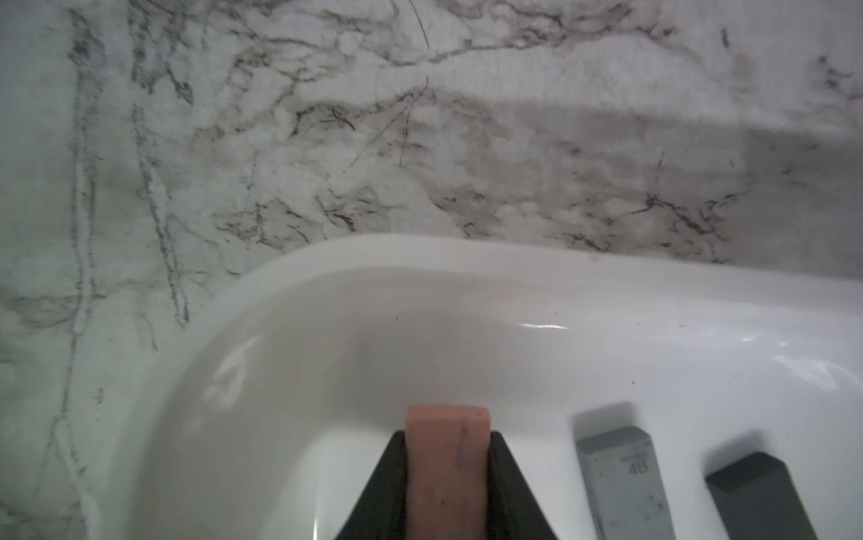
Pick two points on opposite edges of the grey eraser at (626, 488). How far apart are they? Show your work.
True span ~ 2.5 cm
Endpoints: (587, 498), (662, 480)
Span in the image = sqrt((662 - 587)**2 + (498 - 480)**2) = 77 px
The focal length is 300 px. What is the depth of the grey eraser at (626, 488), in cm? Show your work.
Depth = focal length * true span / span in the image = 300 * 2.5 / 77 = 9.7 cm
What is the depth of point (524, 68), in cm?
11.5
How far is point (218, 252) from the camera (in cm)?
11.3
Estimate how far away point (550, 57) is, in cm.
11.5
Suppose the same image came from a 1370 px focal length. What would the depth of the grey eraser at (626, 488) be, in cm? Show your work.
Depth = focal length * true span / span in the image = 1370 * 2.5 / 77 = 44.5 cm
